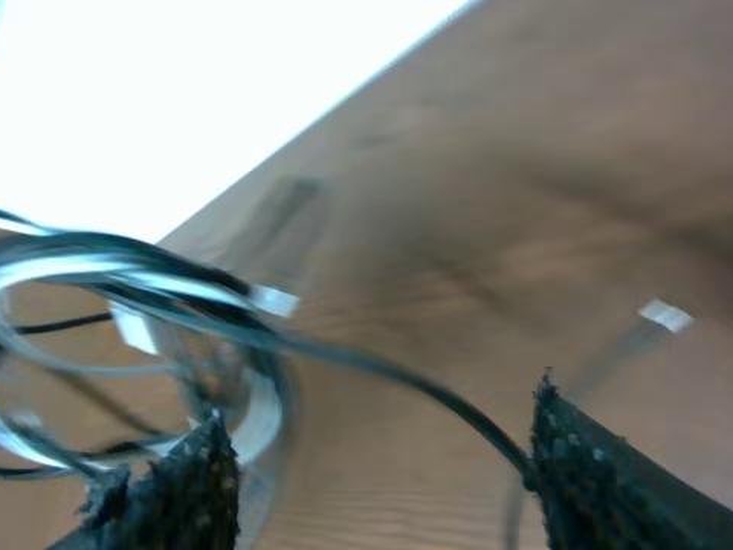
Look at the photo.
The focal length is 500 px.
Does the point at x=579, y=375 lie beyond 400 mm of the camera? Return a boolean.
=> False
How far does the point at x=238, y=90 lie from the point of view of this shot?
=> Approx. 652 mm
I need to know which is nearer the camera, the point at x=45, y=113 or the point at x=610, y=365.
=> The point at x=610, y=365
which one is more distant the point at x=326, y=177 or the point at x=159, y=203
=> The point at x=159, y=203
